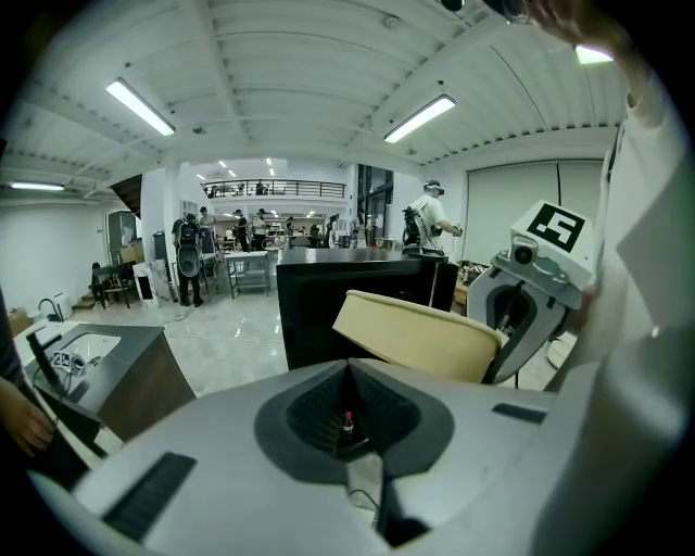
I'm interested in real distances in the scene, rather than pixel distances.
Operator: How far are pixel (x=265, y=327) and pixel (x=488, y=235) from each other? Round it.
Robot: 4.1 m
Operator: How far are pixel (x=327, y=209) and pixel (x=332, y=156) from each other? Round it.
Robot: 1.8 m
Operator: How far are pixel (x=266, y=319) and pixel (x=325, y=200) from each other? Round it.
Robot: 3.8 m
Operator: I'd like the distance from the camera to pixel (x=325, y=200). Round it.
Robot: 4.6 m
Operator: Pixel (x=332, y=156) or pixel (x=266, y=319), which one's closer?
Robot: pixel (x=266, y=319)
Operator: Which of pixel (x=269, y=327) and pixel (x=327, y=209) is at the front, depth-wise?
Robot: pixel (x=269, y=327)
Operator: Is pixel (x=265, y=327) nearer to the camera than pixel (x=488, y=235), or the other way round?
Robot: pixel (x=265, y=327)
